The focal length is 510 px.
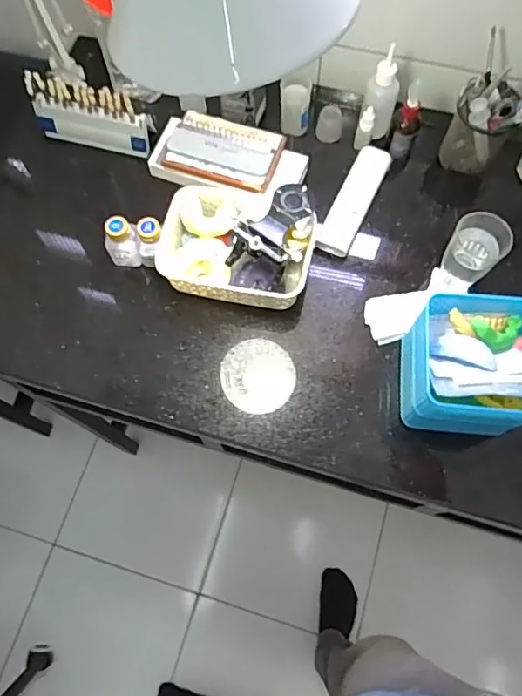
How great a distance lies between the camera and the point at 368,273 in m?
0.711

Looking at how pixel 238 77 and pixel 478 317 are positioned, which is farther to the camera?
pixel 478 317

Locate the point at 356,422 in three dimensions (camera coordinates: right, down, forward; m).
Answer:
(0.120, 0.096, 0.644)

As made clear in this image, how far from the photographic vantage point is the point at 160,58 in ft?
1.083

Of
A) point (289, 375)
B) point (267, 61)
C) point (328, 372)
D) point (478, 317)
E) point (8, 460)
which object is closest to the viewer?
point (267, 61)

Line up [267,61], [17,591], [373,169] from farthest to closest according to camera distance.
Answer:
[17,591], [373,169], [267,61]

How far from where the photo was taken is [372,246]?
138.1cm

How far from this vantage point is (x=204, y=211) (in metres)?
0.713

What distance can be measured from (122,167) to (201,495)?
101.8 cm

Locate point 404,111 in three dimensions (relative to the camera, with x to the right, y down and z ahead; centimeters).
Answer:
(20.1, -32.9, 73.4)

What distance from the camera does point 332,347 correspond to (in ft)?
2.225

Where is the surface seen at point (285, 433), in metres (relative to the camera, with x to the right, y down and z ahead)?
(0.030, 0.108, 0.641)

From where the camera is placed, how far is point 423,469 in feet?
2.844

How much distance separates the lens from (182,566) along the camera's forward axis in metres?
1.564

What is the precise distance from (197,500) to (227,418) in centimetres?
106.5

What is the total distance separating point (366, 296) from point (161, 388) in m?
0.300

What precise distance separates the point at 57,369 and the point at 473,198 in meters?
0.677

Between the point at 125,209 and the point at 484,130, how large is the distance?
71.3cm

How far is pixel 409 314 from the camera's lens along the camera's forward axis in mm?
672

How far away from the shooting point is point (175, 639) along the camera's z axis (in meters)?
1.268

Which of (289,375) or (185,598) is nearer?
(289,375)

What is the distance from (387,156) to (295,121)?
0.506 feet

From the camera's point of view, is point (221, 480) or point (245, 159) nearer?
point (245, 159)
